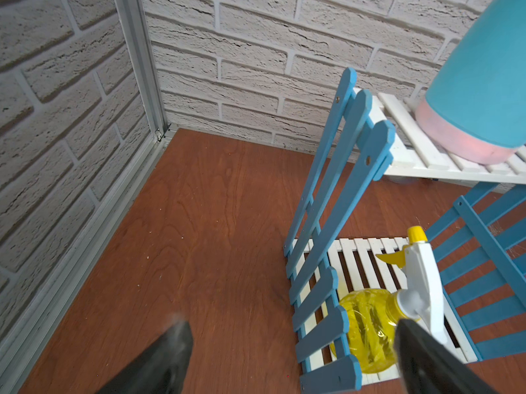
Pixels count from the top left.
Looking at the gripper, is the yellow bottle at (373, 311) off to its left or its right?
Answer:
right
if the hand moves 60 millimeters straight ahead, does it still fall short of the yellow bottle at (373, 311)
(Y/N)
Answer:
Y
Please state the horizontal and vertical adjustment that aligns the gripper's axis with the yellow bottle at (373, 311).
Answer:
right by 90 millimeters, then down by 130 millimeters
